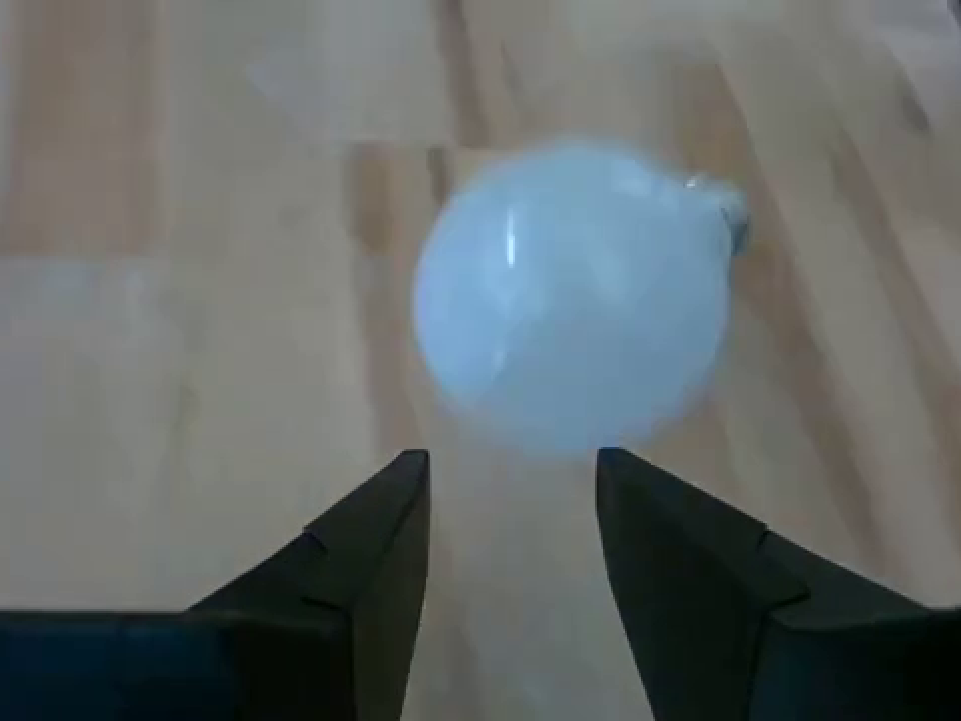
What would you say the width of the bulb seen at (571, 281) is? 8.2 cm.
